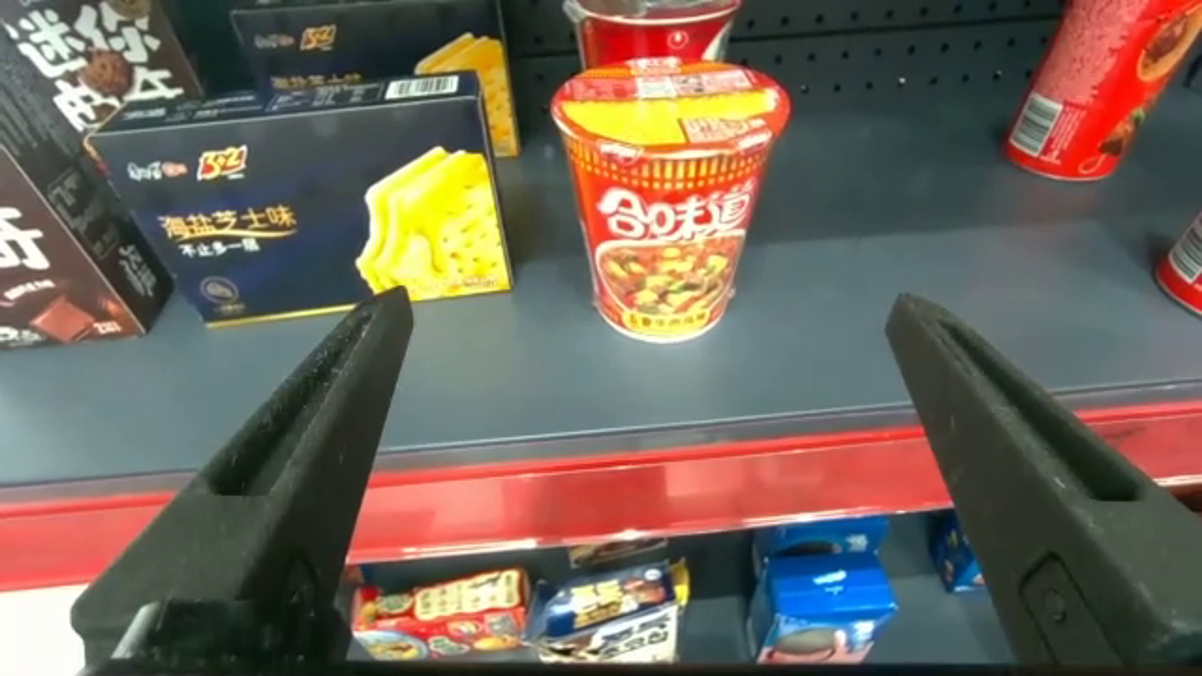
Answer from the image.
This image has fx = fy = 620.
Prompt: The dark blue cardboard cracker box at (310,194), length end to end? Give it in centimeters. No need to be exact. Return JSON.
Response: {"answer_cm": 16}

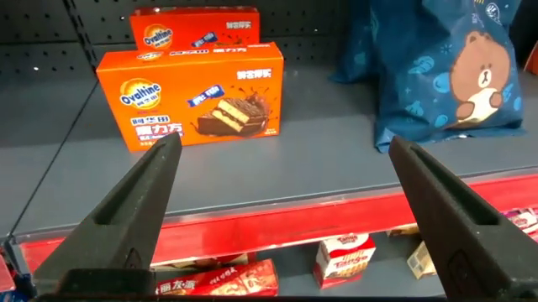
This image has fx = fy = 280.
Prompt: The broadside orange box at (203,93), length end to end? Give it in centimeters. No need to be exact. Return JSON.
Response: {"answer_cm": 18}

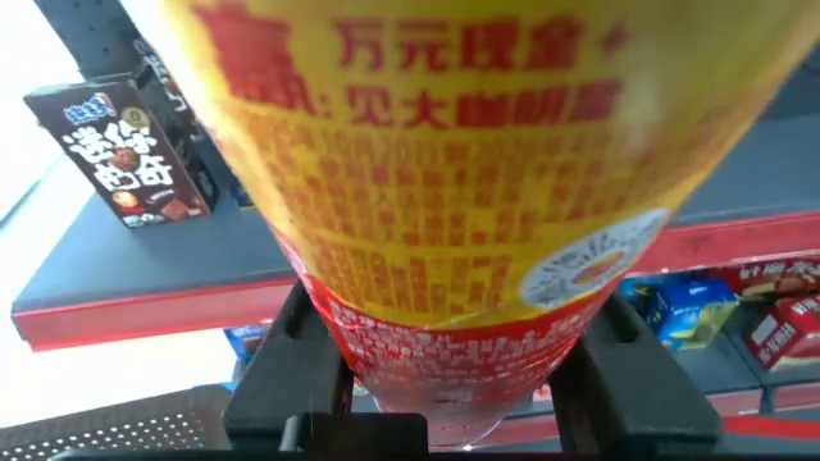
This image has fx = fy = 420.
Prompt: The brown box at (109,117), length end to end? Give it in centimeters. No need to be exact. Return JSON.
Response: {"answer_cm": 14}

